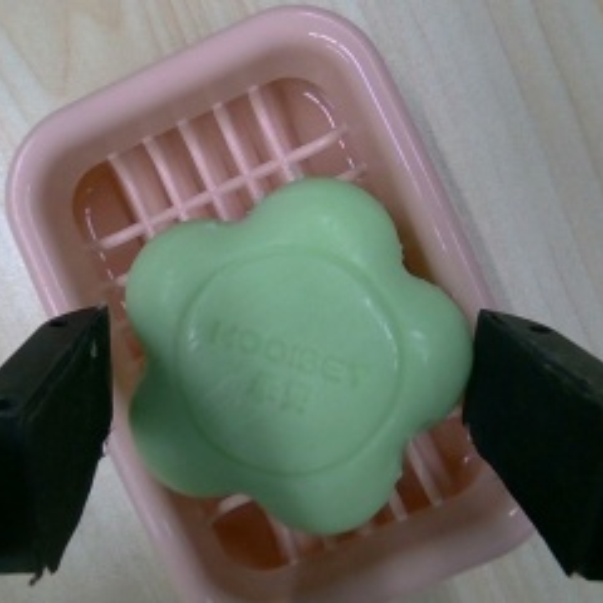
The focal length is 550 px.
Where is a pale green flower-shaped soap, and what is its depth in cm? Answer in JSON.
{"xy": [307, 345], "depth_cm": 8.8}
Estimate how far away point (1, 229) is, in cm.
14.6
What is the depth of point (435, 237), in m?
0.105
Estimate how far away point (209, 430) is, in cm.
9.1
